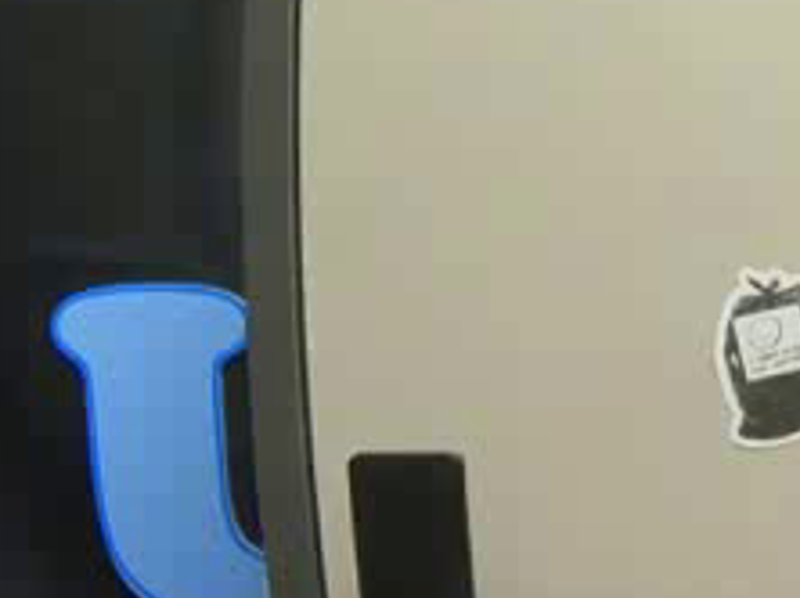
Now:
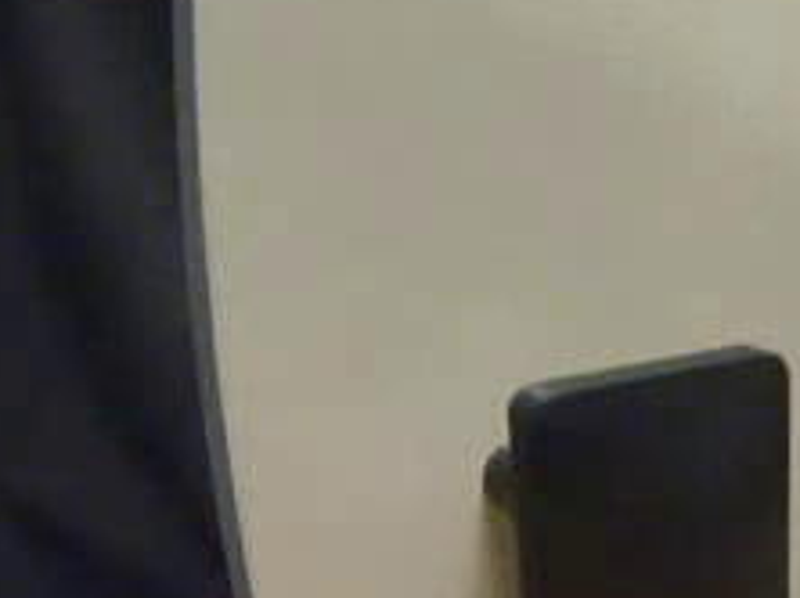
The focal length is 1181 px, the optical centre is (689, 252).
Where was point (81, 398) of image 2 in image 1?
out of view
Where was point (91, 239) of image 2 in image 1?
out of view
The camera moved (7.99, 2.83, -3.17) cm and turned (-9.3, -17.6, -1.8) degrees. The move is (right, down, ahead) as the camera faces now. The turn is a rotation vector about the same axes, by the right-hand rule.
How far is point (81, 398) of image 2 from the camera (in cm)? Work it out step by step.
In image 1: out of view, so can't triangulate
Estimated depth ~ 95.7 cm
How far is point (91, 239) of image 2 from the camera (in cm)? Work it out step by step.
In image 1: out of view, so can't triangulate
Estimated depth ~ 93.6 cm
